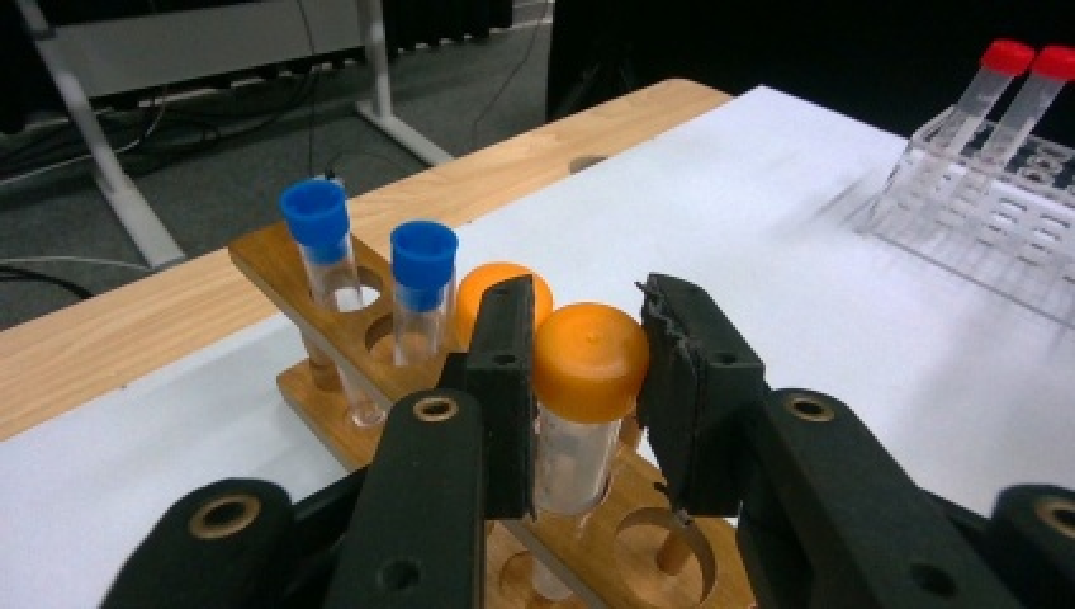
true length of the blue cap located at x=315, y=196	2.2 cm
further back: the orange cap located at x=592, y=348 or the blue cap located at x=315, y=196	the blue cap
the orange cap located at x=592, y=348 distance from the blue cap located at x=315, y=196	9.8 cm
